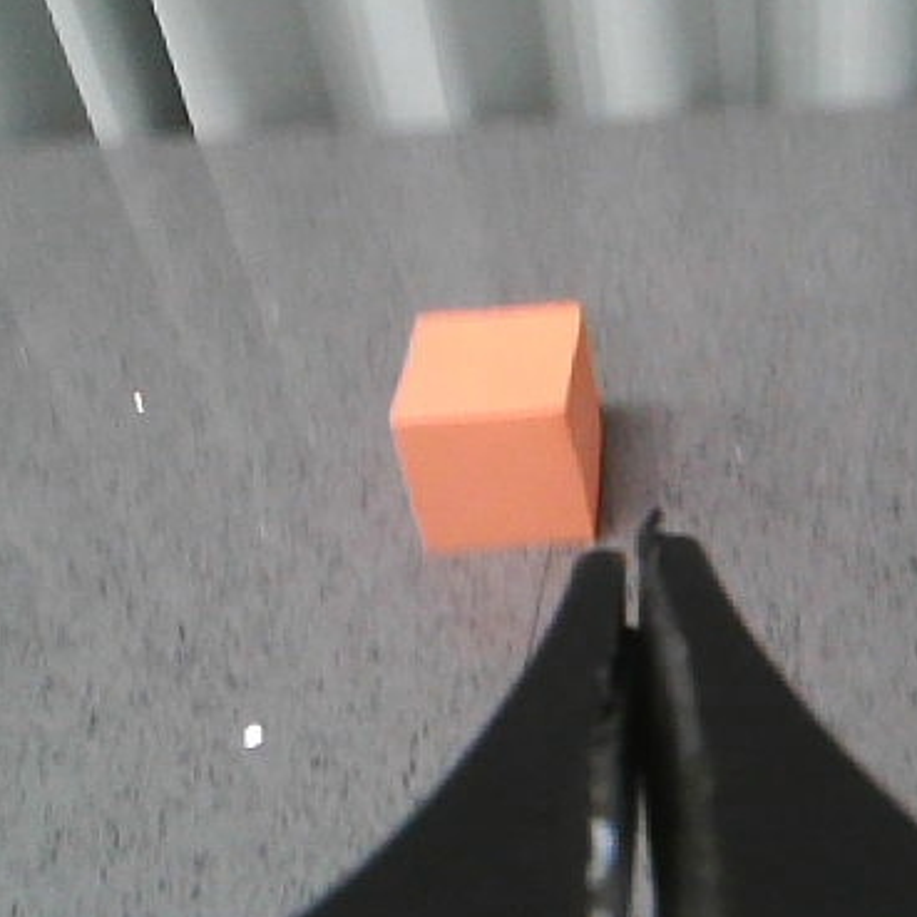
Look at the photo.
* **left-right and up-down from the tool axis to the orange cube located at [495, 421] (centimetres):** left: 4.4, then down: 10.4
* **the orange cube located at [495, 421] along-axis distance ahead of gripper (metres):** 0.256
